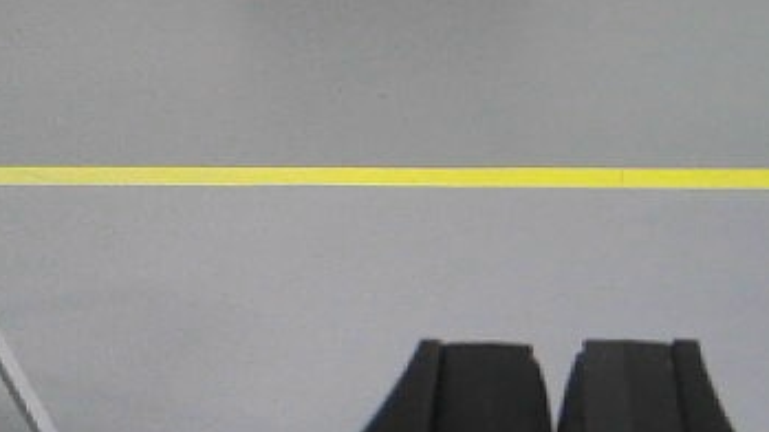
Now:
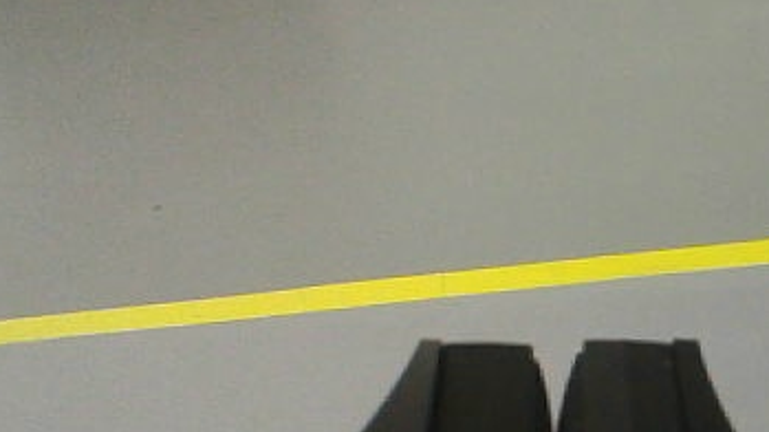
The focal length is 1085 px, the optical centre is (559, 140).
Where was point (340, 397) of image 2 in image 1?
[526, 254]
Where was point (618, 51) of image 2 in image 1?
out of view
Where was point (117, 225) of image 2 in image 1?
[346, 107]
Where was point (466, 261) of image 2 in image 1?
[642, 161]
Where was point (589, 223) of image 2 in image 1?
[757, 141]
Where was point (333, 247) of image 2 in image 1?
[527, 140]
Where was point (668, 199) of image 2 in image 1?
out of view
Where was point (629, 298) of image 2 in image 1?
out of view
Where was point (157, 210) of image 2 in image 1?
[379, 98]
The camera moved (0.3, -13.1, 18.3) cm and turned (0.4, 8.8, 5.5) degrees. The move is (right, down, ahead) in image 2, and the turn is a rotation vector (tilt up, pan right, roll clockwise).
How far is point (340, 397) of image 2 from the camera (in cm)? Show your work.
Same point in image 1: (526, 254)
Lens distortion: small
Corrected for the turn = (526, 254) rotated by (-0.4, -8.8, -5.5) degrees = (369, 274)
Disparity in y = 274 − 397 = -123 px
Pixels from centre = 274 − 140 = 134 px
Depth = (focal length × move down − pixels from centre × move ahead) ÷ disparity = (1085 × (-13.1) − 134 × 18.3) ÷ (-123) = (-14213.5 − 2452.2) ÷ (-123) = -16665.7 ÷ (-123) = 135.5 cm
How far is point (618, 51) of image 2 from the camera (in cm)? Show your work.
Same point in image 1: out of view, so can't triangulate
Depth ≈ 212.0 cm
